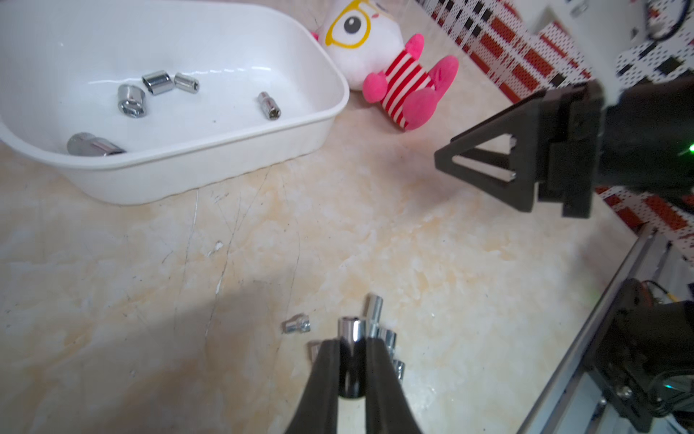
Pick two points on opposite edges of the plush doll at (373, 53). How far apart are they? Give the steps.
True size ≈ 17.5 cm
Endpoints: (325, 20), (439, 100)
Size in pixels = sqrt((439 - 325)^2 + (100 - 20)^2) = 139 px
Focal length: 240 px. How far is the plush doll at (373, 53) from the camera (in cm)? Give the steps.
Depth = focal length * true size / size in pixels = 240 * 17.5 / 139 = 30.2 cm
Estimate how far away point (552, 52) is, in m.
0.522
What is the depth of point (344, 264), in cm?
23.1
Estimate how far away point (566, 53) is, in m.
0.506
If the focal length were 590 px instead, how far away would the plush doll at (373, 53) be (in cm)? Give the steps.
Depth = focal length * true size / size in pixels = 590 * 17.5 / 139 = 74.3 cm
